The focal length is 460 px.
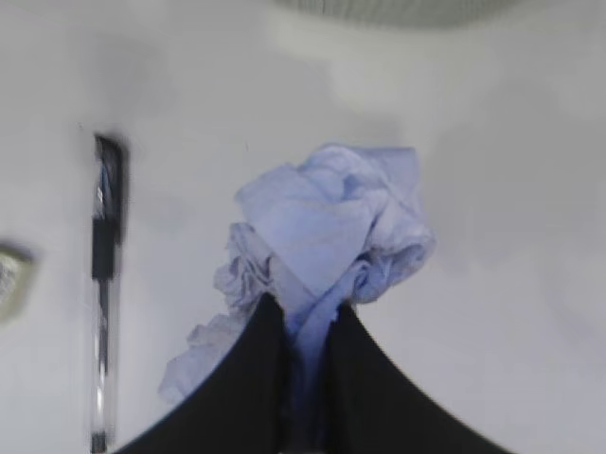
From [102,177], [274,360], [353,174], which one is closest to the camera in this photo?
[274,360]

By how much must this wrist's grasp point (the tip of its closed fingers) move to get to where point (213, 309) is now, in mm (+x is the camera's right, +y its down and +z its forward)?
(-46, 26, 117)

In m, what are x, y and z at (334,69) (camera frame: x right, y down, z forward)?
(0.015, -0.071, 0.235)

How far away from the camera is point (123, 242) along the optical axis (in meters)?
0.237

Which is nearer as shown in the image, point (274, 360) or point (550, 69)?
point (274, 360)

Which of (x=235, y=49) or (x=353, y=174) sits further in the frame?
(x=235, y=49)

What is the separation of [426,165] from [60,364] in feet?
0.695

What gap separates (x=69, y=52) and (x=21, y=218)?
86 mm

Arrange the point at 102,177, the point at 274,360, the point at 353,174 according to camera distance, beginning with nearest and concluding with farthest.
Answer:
the point at 274,360 < the point at 353,174 < the point at 102,177

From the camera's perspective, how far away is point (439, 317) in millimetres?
240

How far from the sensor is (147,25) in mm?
232

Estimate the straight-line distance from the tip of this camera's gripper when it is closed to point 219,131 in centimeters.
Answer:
13.8

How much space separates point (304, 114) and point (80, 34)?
0.117m

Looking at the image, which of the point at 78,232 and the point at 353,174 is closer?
the point at 353,174

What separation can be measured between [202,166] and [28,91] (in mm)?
92

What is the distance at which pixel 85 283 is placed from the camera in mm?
237

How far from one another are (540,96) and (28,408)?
0.304m

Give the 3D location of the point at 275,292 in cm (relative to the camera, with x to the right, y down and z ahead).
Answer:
(-0.7, 1.9, 10.4)

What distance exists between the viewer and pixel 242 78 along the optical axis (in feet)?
0.769

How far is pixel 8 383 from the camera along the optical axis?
0.777 ft

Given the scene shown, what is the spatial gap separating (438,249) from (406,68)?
0.307ft

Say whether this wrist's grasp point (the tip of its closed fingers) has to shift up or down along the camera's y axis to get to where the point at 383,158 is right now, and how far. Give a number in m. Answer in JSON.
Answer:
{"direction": "up", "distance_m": 0.039}

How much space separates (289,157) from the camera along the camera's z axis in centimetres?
23.7

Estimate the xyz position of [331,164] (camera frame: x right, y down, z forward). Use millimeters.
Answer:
(7, -11, 114)

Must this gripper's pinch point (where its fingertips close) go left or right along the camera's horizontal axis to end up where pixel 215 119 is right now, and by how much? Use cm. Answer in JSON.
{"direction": "left", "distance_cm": 4.4}

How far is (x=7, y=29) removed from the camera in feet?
0.756

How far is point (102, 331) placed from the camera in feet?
0.776
